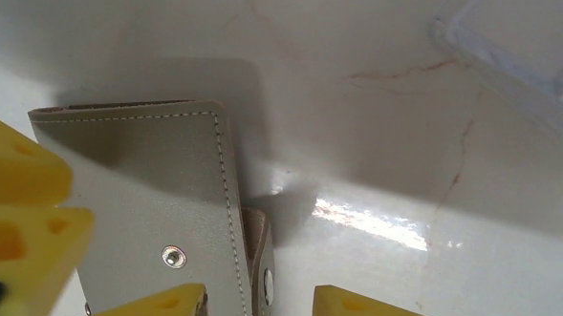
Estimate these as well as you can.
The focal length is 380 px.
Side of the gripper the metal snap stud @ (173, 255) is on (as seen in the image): left
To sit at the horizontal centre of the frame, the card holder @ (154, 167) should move right.
